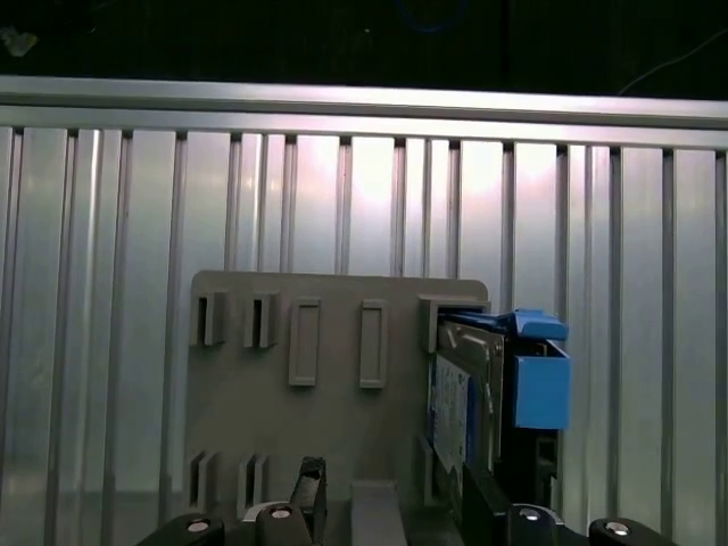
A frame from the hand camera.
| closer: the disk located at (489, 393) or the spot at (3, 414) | the disk located at (489, 393) |
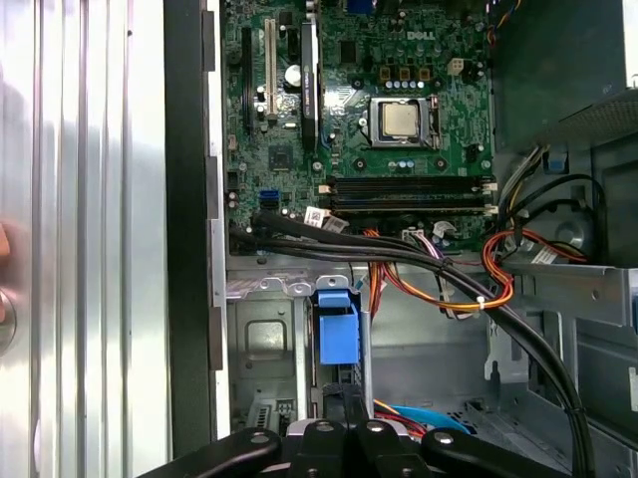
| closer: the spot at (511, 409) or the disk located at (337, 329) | the disk located at (337, 329) |
